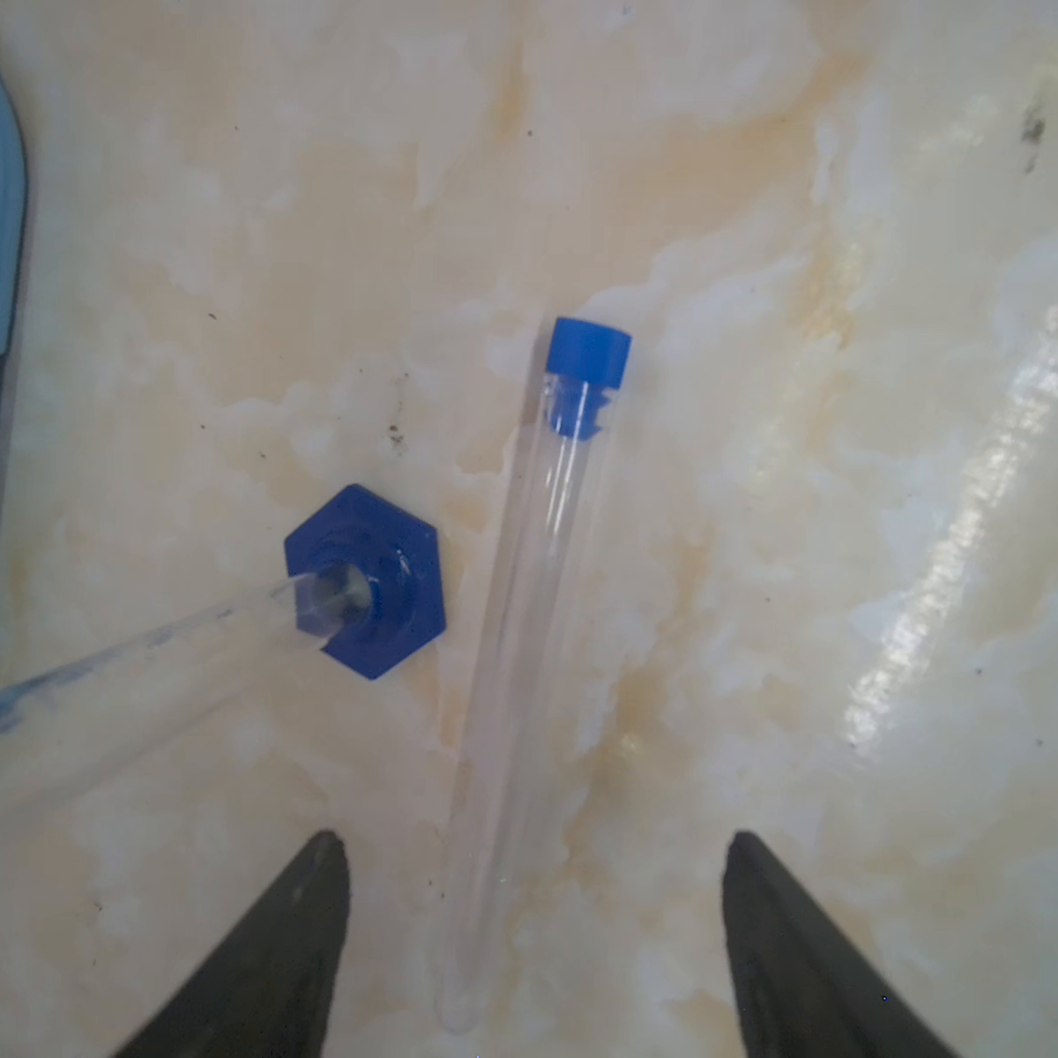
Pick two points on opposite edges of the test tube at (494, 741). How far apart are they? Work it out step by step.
Real size ≈ 15.8 cm
Edge pixels: (442, 980), (588, 321)
Size in the image = √((588 − 442)² + (980 − 321)²) = 675 px
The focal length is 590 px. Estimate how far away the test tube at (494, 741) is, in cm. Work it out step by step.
Distance = focal length × real size ÷ size in the image = 590 × 15.8 ÷ 675 = 13.8 cm
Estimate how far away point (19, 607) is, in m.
0.175
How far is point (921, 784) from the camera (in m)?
0.120
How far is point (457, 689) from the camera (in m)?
0.143
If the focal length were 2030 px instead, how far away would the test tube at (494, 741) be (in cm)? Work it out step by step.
Distance = focal length × real size ÷ size in the image = 2030 × 15.8 ÷ 675 = 47.5 cm
